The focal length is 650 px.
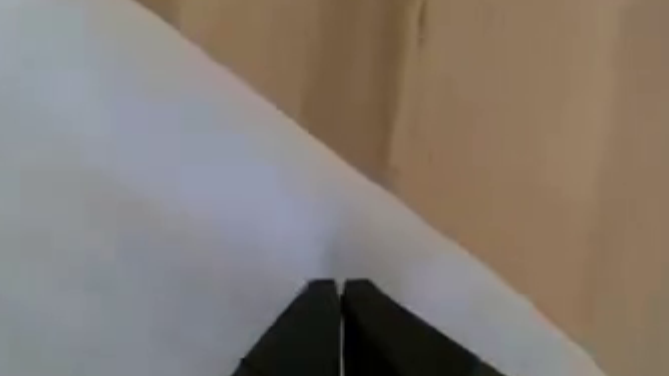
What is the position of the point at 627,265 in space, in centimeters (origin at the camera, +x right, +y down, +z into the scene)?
(5.7, 1.5, 13.2)

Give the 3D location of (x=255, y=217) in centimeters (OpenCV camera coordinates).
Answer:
(-1.3, 0.5, 10.8)

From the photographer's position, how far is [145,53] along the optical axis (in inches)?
4.11

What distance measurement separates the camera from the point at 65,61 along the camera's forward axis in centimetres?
10.1

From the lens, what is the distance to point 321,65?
0.115 meters

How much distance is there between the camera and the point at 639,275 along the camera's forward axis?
0.132 m

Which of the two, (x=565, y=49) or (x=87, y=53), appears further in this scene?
(x=565, y=49)

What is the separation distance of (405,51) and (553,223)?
43mm

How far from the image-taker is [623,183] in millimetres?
132

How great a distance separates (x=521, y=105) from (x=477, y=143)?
0.46 inches

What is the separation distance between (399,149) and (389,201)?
0.010 metres

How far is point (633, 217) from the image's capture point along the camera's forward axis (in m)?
0.132

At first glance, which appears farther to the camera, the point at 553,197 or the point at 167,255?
the point at 553,197

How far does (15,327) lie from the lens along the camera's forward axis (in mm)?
98

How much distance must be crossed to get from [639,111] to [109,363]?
0.361 feet

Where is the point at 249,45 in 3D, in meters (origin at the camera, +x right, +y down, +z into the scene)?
(-0.015, -0.025, 0.112)

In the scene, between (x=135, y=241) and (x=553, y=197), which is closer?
(x=135, y=241)

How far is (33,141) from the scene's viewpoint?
9.9 cm

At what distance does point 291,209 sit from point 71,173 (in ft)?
0.119

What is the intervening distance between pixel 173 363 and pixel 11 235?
0.109ft

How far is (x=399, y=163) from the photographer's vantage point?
119mm
